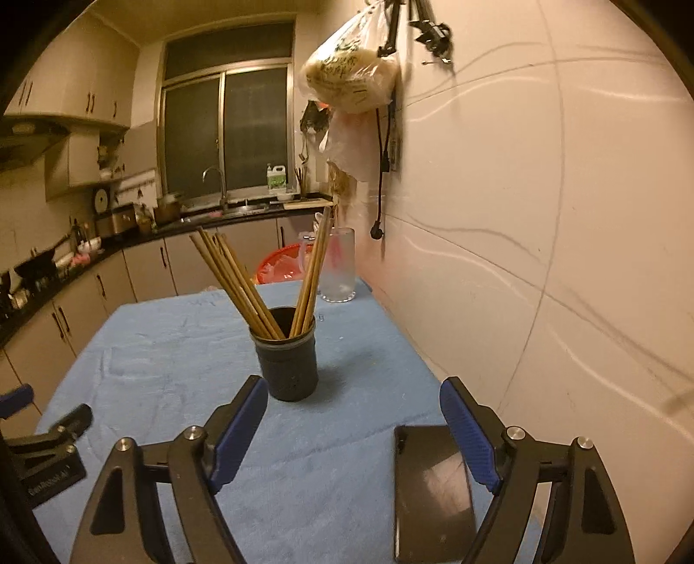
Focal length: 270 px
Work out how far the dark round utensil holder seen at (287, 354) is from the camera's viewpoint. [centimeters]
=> 29.3 centimeters or so.
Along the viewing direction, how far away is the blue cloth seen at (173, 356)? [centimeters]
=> Roughly 39.4 centimeters.
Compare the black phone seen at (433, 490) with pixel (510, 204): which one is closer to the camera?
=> The black phone seen at (433, 490), by the look of it.
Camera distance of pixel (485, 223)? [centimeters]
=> Looks like 35.9 centimeters.
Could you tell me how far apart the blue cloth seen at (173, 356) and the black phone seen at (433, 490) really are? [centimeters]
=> It comes to 44.8 centimeters.
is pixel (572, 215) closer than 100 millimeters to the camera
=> Nope.
